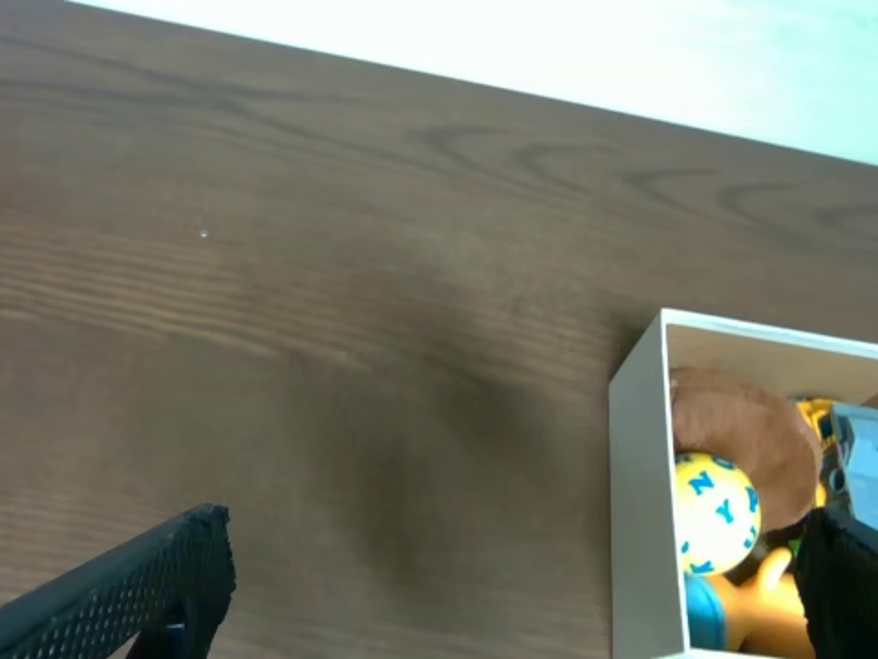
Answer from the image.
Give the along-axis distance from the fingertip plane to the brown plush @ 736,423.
approx. 9in
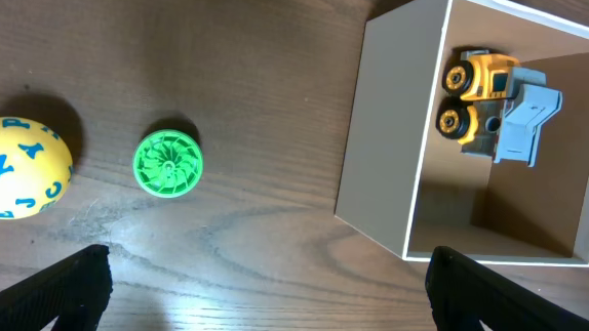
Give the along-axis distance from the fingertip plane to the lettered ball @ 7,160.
approx. 4in
